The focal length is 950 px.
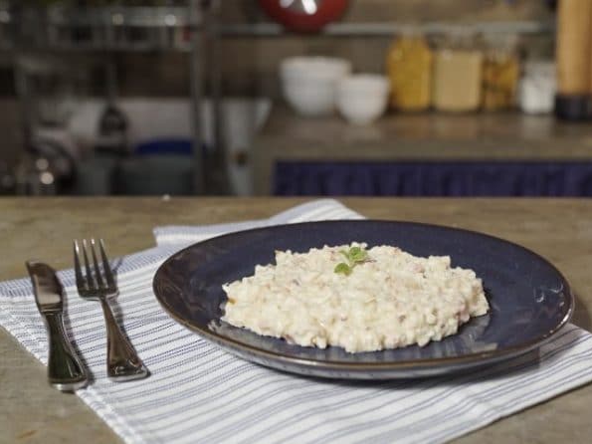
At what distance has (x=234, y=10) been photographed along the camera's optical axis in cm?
282

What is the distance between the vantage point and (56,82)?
9.79 feet

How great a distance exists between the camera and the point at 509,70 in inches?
102

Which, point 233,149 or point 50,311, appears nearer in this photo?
point 50,311

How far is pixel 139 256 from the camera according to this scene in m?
1.00

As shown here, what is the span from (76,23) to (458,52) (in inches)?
40.3

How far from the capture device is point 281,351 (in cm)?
68

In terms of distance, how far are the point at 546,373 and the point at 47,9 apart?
2.07 meters

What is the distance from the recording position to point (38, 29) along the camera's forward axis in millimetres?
2506

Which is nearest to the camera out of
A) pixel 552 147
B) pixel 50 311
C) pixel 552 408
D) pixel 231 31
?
pixel 552 408

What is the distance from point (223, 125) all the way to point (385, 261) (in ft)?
7.25

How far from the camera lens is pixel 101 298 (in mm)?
832

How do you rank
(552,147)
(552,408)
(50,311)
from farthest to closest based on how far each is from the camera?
(552,147), (50,311), (552,408)

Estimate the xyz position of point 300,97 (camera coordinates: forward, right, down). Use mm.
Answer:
(2574, 13, -338)

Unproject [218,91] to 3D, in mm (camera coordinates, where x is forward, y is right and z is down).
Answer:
(2866, -233, -393)

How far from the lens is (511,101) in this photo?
2.64 m

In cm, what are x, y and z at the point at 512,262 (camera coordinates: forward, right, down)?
(87, 20, 4)

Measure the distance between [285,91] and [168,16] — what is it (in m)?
0.39

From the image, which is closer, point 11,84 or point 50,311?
point 50,311

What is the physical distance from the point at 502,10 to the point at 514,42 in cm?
10

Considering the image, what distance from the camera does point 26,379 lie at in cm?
73

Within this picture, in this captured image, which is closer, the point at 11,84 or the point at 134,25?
the point at 134,25

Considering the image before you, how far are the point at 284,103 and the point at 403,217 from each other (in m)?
1.74
